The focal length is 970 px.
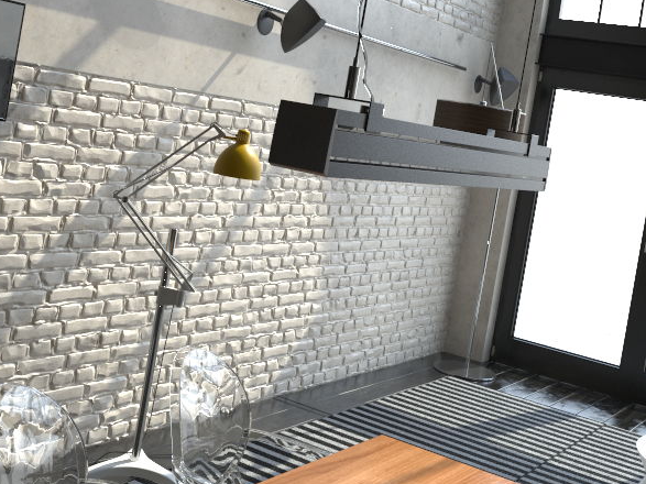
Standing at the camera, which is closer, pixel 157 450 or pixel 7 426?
pixel 7 426

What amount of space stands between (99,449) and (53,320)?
739mm

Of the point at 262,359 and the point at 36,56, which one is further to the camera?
the point at 262,359

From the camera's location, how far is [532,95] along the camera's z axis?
24.8 ft

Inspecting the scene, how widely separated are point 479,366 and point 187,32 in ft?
12.9

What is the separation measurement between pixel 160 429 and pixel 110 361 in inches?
23.1

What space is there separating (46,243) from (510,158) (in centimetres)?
255

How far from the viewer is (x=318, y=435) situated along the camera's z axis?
543cm

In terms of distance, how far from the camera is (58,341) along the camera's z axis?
4.46 metres

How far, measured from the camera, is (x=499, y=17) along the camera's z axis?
24.8 ft

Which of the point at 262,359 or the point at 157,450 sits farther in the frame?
the point at 262,359

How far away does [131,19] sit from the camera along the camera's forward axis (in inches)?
171

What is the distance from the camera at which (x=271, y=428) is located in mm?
5458

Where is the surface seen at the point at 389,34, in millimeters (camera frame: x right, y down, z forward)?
(426, -1344, 6217)

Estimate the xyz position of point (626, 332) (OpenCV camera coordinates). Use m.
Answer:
(2.27, 0.68, 7.26)

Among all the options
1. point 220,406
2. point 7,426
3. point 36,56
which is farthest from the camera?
point 36,56

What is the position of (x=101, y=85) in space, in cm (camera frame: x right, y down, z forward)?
(-97, -69, 431)

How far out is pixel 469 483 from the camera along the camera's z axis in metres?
2.93

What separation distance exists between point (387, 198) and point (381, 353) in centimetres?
115

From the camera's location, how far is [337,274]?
6.32 metres

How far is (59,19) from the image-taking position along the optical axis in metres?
4.03

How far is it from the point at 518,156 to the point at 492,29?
5392mm

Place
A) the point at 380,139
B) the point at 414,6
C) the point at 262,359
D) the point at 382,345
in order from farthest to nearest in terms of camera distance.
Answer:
the point at 382,345 → the point at 414,6 → the point at 262,359 → the point at 380,139
